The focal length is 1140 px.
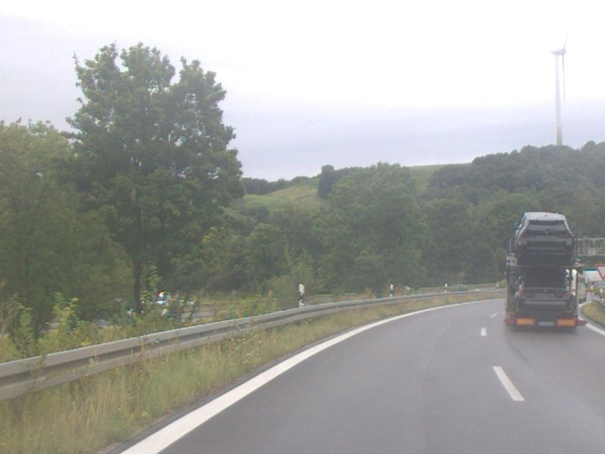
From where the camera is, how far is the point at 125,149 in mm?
36759

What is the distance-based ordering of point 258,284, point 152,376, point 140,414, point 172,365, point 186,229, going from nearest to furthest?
point 140,414, point 152,376, point 172,365, point 258,284, point 186,229

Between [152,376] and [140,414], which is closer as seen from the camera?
[140,414]

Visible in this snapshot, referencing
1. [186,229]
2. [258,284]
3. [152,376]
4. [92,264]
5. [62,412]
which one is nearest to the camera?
[62,412]

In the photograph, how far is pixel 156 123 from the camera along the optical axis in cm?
3651

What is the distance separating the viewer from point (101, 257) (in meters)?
76.3

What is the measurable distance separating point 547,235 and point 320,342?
1039cm

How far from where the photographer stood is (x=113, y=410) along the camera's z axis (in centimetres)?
1180

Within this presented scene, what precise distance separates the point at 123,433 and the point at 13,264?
2261 inches

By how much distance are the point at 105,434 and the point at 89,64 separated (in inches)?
1146

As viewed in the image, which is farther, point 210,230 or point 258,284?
point 210,230

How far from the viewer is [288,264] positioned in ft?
106

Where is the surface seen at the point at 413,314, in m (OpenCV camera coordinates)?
(5.11, 3.81, 51.83)

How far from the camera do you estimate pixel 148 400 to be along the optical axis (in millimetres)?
12582

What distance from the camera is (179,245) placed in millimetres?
36145

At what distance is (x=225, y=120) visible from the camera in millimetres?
37702

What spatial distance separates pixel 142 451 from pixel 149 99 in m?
26.9

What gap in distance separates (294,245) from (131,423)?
21792 mm

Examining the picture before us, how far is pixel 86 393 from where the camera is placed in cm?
1186

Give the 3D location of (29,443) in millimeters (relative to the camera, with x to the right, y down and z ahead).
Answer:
(-2095, 1583, 8885)

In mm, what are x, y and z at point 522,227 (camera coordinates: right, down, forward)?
(7321, 12, 37502)

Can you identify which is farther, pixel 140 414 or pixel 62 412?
pixel 140 414

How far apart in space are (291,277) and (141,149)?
6661 millimetres
